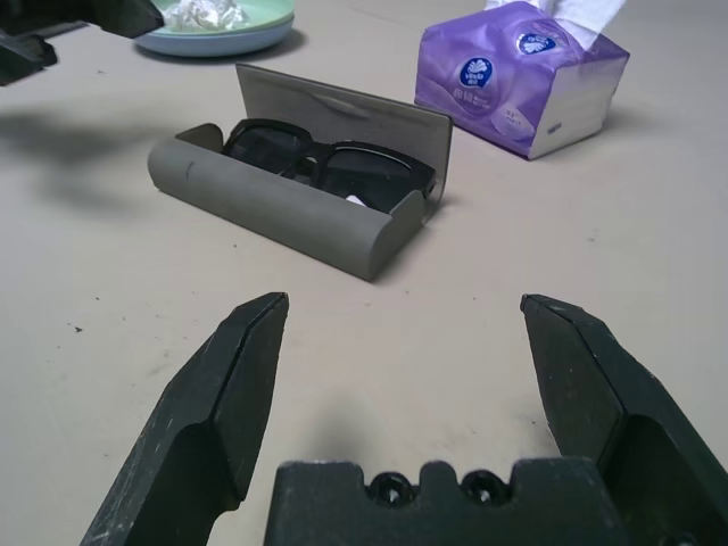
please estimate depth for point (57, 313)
183 millimetres

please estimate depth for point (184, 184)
244 millimetres

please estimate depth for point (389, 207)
225 millimetres

